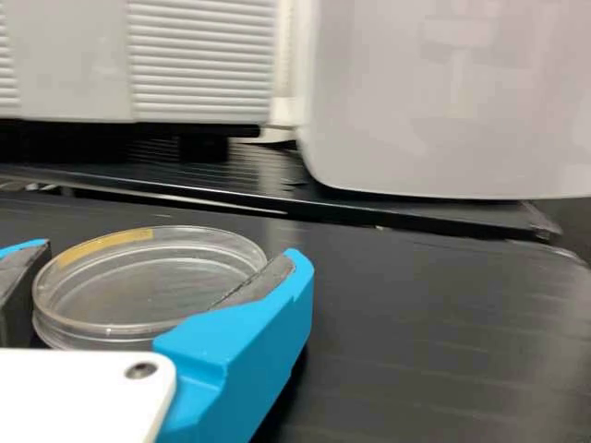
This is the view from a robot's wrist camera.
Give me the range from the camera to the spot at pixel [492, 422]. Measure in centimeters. 14.1 centimeters.
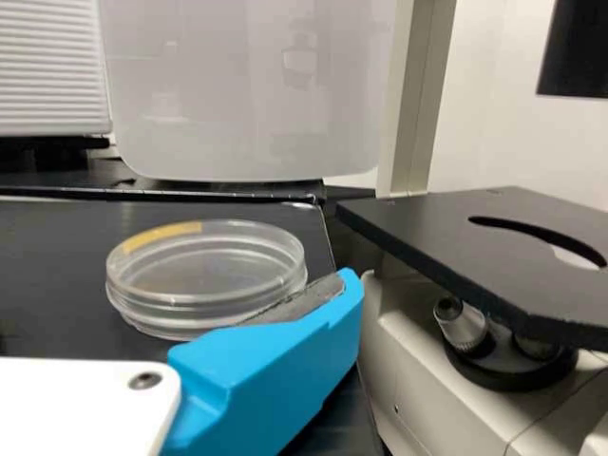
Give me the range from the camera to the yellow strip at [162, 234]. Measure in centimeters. 24.5 centimeters.
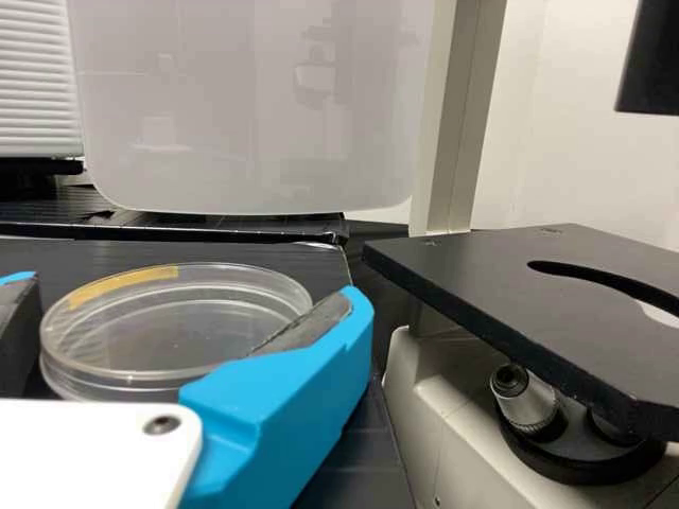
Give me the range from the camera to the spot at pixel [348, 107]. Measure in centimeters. 37.0 centimeters.
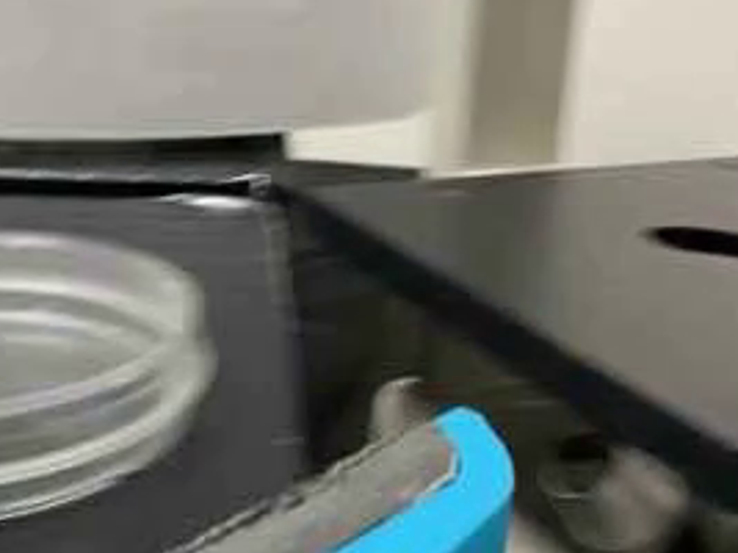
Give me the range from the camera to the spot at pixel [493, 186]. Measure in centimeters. 33.2 centimeters.
